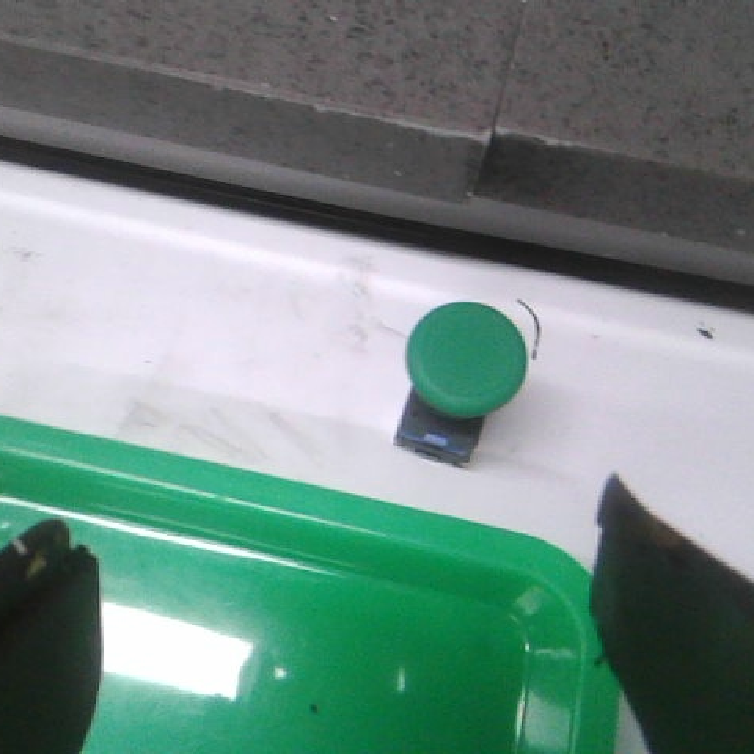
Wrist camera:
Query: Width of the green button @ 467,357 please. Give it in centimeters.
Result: 3.7 cm
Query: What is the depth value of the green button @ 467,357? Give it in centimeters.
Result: 24.2 cm
